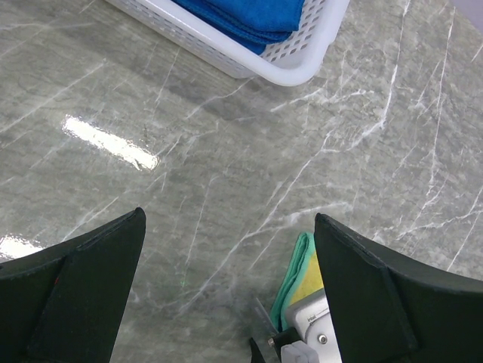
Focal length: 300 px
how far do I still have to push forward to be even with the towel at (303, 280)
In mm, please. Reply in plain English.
Roughly 55 mm.
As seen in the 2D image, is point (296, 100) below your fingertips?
No.
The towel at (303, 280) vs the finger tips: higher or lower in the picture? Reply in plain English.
The towel at (303, 280) is lower in the picture.
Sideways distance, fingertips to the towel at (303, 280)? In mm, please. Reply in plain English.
Roughly 80 mm to the right.
